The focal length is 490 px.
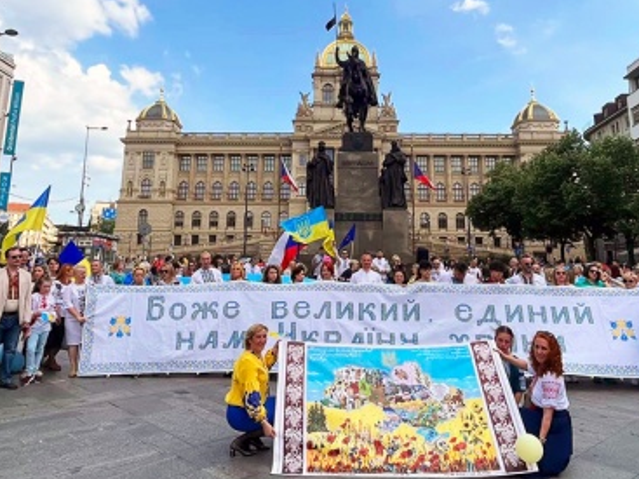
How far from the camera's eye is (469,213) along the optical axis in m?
54.4

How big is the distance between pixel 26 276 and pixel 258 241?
6127cm

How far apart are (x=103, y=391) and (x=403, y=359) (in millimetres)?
4602

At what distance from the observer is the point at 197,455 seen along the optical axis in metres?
4.79

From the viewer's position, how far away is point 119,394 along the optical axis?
700cm

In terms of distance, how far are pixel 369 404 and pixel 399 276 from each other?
4159 mm

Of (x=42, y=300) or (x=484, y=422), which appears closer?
(x=484, y=422)

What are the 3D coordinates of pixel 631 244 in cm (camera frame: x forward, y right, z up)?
(3590, 2287, -28)

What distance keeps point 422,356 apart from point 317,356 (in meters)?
1.01

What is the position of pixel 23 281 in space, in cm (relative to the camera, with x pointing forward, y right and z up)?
(741, -434, -58)

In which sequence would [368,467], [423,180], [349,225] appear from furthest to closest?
[423,180] > [349,225] > [368,467]

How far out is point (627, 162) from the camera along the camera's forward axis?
3489cm

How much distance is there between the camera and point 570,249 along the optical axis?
66.5m

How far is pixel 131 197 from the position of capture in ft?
261

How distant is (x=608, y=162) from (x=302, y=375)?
120ft

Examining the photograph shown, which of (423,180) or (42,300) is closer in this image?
(42,300)

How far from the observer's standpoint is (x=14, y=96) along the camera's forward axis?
124 feet

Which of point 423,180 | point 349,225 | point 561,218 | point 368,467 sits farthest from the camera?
point 561,218

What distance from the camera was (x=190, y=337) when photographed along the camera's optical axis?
7976mm

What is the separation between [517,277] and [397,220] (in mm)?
5366

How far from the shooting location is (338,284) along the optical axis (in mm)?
7670

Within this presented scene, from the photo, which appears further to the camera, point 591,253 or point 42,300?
point 591,253

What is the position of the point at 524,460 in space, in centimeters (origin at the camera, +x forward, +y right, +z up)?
(424, 171, -182)
